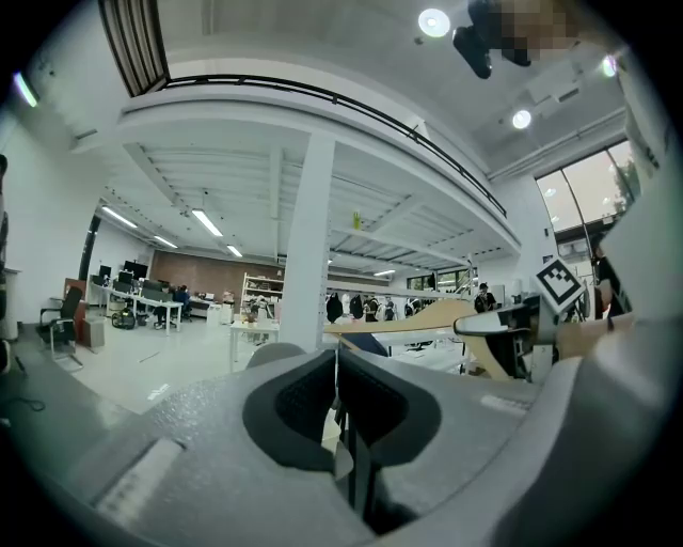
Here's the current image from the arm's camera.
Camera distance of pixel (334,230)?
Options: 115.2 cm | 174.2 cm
115.2 cm
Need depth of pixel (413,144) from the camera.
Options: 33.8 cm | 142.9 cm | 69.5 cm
142.9 cm
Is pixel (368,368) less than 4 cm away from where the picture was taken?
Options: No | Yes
No
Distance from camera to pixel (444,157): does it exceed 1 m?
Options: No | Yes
Yes
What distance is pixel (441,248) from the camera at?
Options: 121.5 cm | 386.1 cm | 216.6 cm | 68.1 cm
386.1 cm
